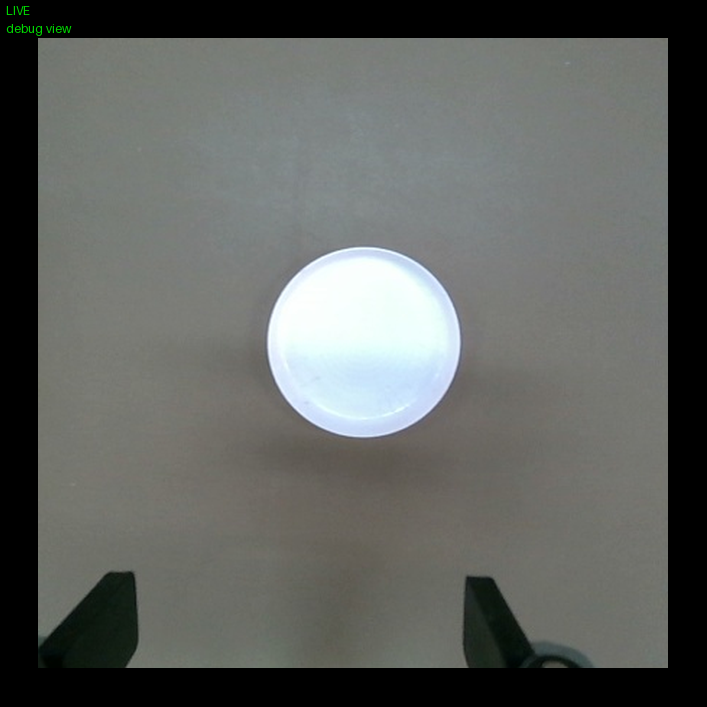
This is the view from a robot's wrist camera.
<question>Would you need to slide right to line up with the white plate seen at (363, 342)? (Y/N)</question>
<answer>Y</answer>
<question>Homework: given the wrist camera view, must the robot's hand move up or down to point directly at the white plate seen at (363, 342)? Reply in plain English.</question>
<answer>To point straight at the white plate seen at (363, 342), the robot's hand shifts in its camera picture up.</answer>
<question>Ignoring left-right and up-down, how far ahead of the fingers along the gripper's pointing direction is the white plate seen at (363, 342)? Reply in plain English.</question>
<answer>Along the tool axis, the white plate seen at (363, 342) sits beyond the tool tip by 398 millimeters.</answer>
